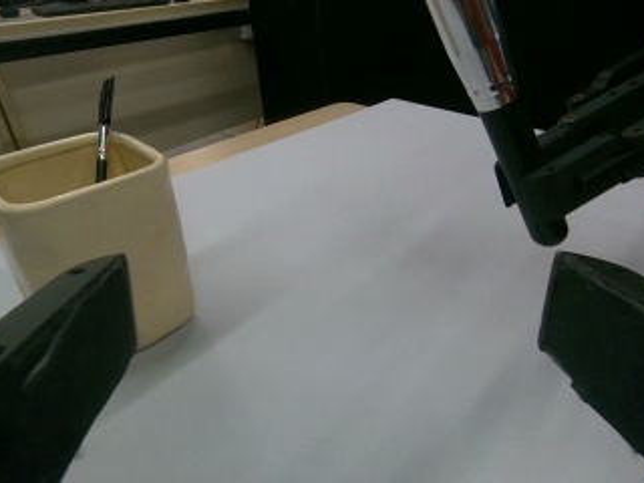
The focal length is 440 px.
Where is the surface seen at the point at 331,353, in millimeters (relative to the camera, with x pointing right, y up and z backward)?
(5, -65, -253)

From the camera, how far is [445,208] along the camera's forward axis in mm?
396

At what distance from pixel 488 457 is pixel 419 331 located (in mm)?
82

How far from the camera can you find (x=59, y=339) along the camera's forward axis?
0.064 metres

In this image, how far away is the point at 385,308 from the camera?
0.286 m

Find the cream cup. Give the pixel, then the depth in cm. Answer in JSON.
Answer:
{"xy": [89, 228], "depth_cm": 19.4}

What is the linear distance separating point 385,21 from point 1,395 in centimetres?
132.5

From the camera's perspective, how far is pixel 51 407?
6.2 centimetres

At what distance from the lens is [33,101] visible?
1237 mm

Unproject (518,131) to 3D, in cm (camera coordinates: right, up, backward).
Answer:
(7.8, 4.4, -18.1)

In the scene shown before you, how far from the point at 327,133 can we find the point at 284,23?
0.954m

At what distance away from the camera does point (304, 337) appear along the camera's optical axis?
0.864 ft

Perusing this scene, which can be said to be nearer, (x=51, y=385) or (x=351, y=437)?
(x=51, y=385)

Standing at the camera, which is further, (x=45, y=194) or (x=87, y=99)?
(x=87, y=99)

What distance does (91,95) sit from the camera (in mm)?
1353

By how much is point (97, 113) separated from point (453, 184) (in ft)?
4.390

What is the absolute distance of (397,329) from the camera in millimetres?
270

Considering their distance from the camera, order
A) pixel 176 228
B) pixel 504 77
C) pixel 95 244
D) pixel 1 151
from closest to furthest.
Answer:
pixel 504 77 < pixel 95 244 < pixel 176 228 < pixel 1 151
